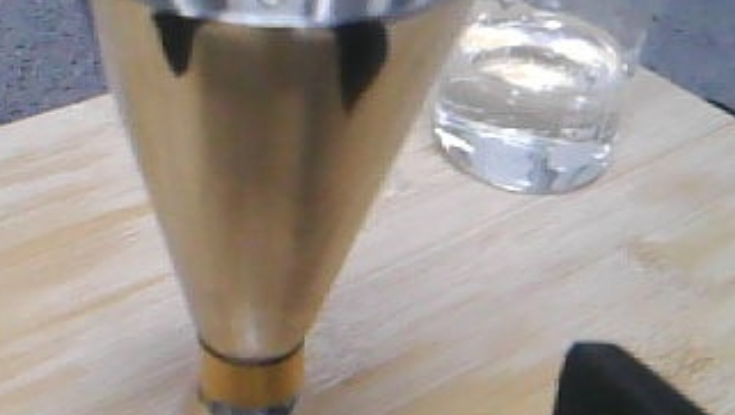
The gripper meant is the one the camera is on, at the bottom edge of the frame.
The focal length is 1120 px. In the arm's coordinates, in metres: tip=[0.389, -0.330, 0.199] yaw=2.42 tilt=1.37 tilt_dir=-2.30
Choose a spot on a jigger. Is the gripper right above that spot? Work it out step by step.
Jigger: pixel (266, 276)
Spot straight below the gripper: below the image
Offset right in the image ≈ 0.004 m
Offset up in the image ≈ 0.020 m
Image right, in the arm's axes = (cos(yaw), sin(yaw)) = (cos(2.42), sin(2.42)) = (-0.751, 0.661)
Image up, in the arm's axes = (-sin(yaw), cos(yaw)) = (-0.661, -0.751)
Move = offset right × image right + offset up × image up = 0.004 × (-0.751, 0.661) + 0.020 × (-0.661, -0.751) = (-0.016, -0.012) m
New position = tip + move = (0.389, -0.330) + (-0.016, -0.012) = (0.373, -0.342) m
Length of the move = √((-0.016)² + (-0.012)²) = 0.02000 m
Lined up (within 0.02 m)? 0.02000 ≥ 0.02, so no
